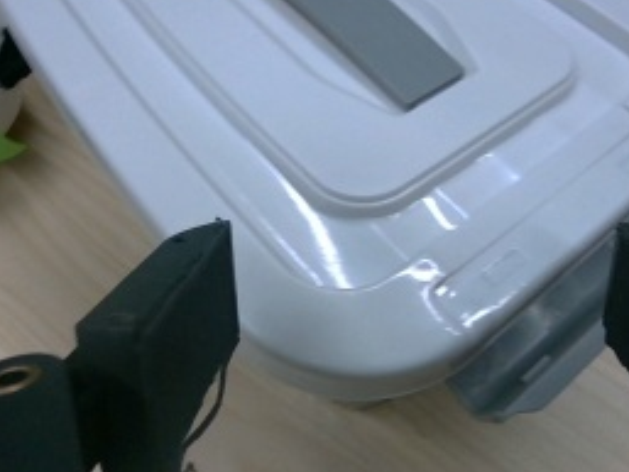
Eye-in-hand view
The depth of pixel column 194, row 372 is 8 cm.
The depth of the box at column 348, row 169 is 15 cm.
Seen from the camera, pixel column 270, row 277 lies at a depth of 12 cm.
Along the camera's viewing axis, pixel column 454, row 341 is 12 cm out.
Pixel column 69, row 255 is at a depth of 29 cm.
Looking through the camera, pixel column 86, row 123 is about 16 cm away.
